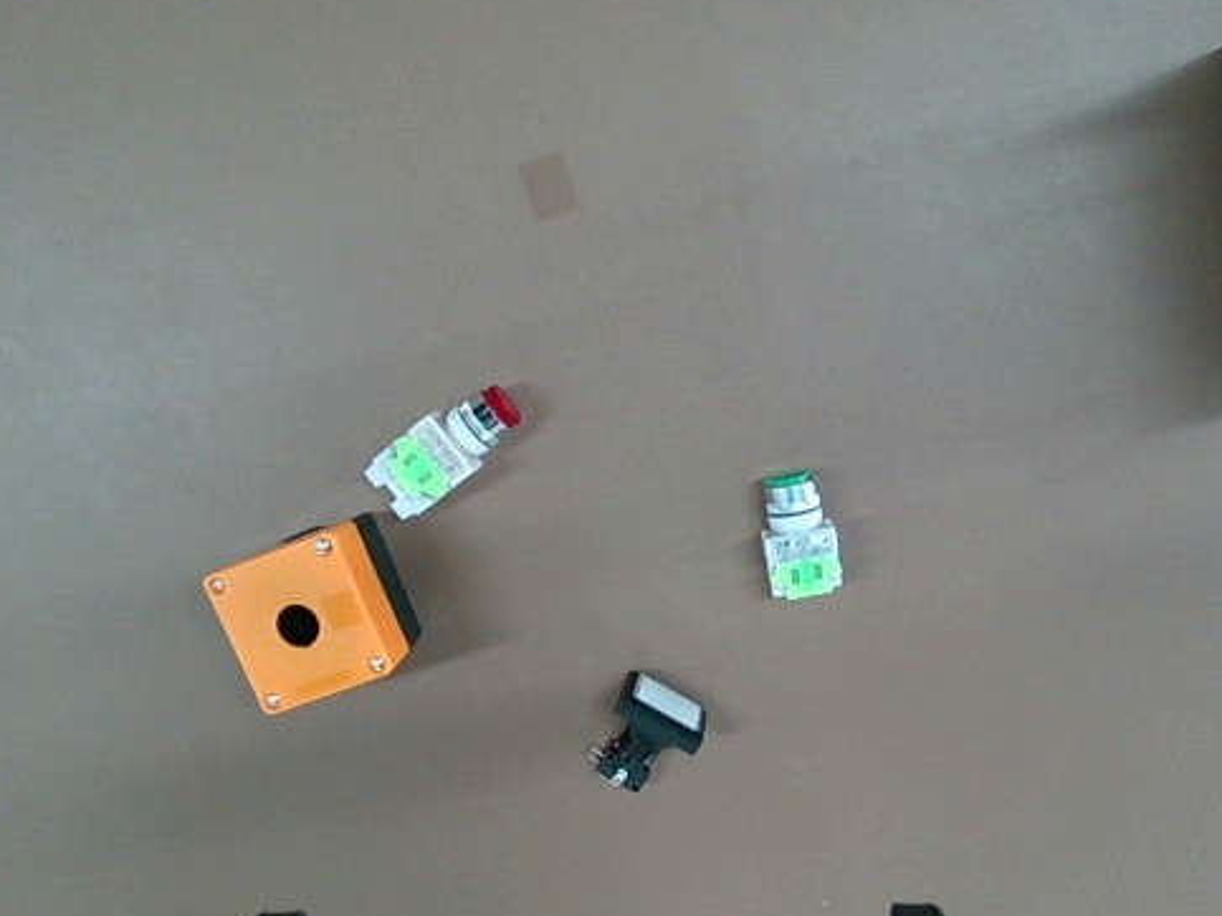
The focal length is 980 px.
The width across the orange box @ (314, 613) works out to 8.8 cm.
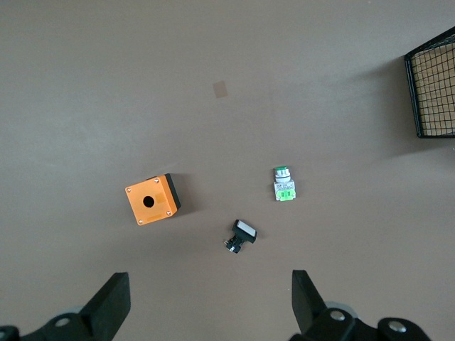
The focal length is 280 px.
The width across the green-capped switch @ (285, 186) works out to 3.9 cm.
